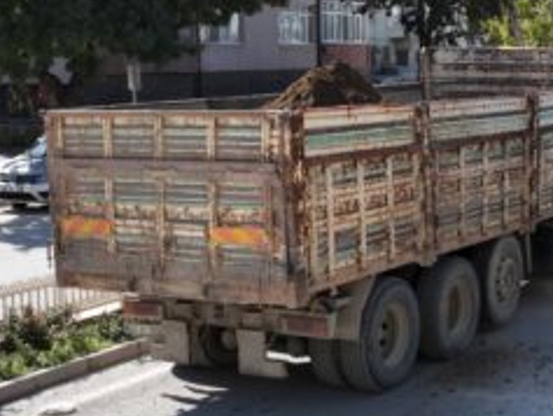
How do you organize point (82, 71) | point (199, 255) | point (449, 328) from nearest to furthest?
point (199, 255)
point (449, 328)
point (82, 71)

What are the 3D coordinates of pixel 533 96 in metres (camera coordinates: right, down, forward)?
(2.91, -1.26, 13.72)

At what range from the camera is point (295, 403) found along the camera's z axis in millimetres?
11606

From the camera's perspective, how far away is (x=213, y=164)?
10434mm

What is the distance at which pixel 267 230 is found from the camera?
10247 millimetres

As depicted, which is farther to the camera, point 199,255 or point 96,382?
point 96,382

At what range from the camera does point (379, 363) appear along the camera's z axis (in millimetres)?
11498

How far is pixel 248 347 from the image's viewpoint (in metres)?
11.5

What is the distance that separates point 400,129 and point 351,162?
0.84 metres

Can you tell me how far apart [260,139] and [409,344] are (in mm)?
2926

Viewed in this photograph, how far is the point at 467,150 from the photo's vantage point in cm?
1240

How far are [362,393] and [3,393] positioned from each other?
10.8 feet

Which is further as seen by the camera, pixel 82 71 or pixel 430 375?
pixel 82 71

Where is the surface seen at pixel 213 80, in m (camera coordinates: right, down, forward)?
(-2.19, -4.56, 44.75)

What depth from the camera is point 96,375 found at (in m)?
12.9

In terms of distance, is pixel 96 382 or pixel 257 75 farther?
pixel 257 75

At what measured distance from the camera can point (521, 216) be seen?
13.7 m

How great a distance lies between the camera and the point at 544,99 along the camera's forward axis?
563 inches

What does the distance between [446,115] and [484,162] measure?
1020mm

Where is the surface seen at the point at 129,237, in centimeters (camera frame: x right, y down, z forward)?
(-126, 25, 1109)

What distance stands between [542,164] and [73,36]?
579 inches

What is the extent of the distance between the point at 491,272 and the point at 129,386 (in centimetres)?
404

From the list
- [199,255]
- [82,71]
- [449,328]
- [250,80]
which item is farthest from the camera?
[250,80]
